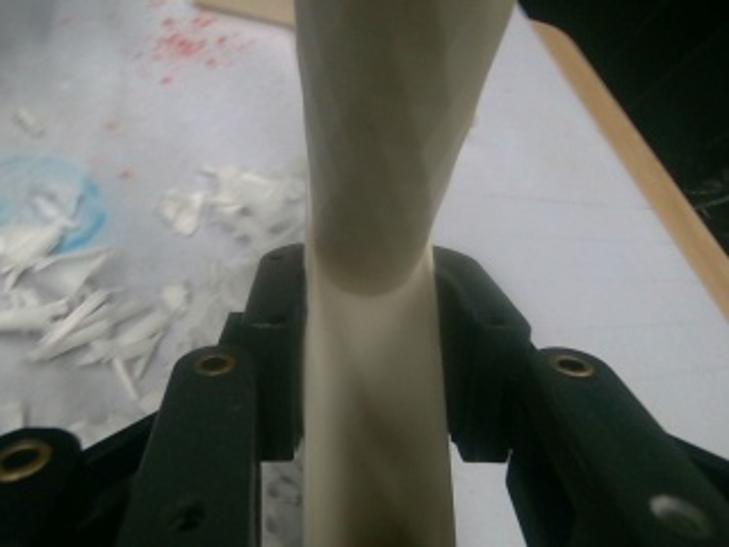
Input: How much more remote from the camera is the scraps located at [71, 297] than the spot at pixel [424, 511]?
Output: 8.8cm.
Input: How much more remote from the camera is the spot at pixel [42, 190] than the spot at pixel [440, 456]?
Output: 10.4cm.
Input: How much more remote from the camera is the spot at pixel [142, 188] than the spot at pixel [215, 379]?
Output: 13.6cm.
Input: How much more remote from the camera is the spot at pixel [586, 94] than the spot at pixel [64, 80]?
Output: 24.7cm.
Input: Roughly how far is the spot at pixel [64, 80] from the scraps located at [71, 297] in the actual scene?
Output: 11.6cm.
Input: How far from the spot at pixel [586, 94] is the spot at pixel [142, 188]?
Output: 41.2cm.
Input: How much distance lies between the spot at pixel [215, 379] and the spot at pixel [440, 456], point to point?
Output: 3.8cm.
